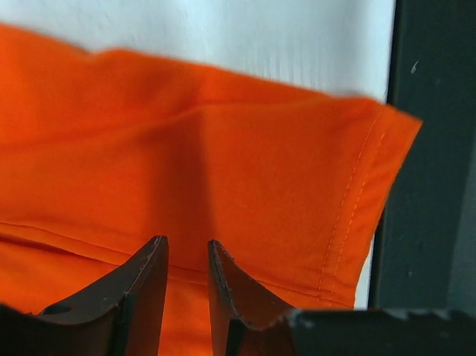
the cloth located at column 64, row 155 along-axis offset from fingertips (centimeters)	3.6
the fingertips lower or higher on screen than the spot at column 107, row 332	higher
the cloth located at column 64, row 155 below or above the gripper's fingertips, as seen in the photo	above
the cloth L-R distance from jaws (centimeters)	5.7 to the left
